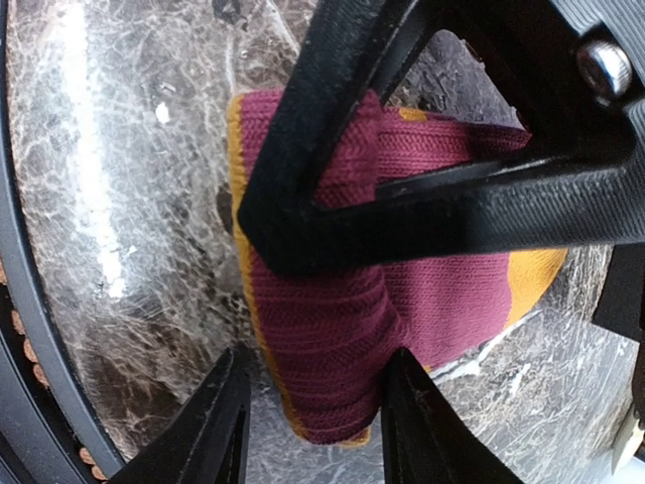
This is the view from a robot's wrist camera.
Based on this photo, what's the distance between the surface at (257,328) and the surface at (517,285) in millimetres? Approx. 87 millimeters.
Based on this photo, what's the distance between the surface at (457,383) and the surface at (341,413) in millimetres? Approx. 72 millimeters.
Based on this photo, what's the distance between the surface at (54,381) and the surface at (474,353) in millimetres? Approx. 148 millimeters.
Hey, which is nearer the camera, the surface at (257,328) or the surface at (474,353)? The surface at (257,328).
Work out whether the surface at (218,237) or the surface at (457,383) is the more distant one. The surface at (457,383).
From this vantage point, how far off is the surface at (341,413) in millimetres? Approx. 78 millimeters.
